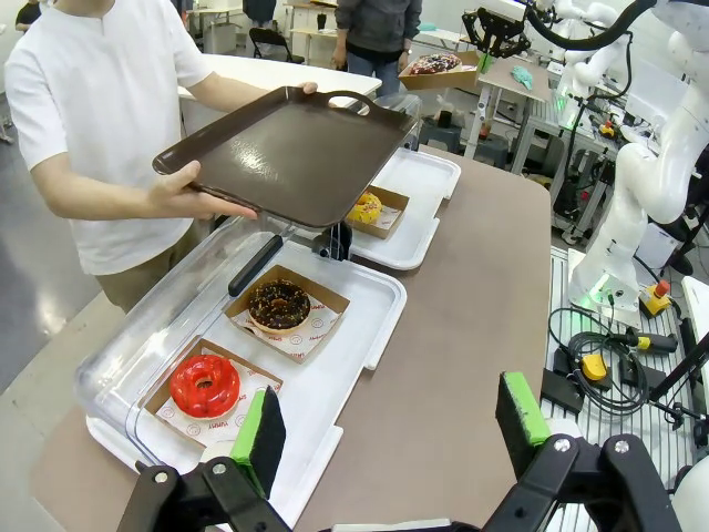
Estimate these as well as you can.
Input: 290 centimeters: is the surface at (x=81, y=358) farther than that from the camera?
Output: No.
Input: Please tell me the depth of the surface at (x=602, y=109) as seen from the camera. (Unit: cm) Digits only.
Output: 216.9
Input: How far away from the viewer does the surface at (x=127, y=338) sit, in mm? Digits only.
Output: 354
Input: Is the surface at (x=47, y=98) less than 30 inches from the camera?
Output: Yes.
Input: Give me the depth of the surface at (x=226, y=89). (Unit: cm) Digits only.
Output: 73.7
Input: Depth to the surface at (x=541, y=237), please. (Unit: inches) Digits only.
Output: 33.2
